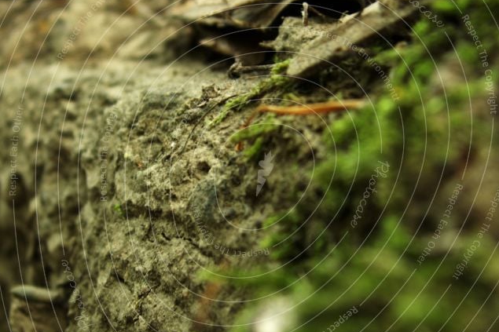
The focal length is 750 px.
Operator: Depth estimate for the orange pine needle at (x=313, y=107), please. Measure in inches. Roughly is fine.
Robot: 8 in
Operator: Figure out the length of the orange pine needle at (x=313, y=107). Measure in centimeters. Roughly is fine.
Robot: 3 cm
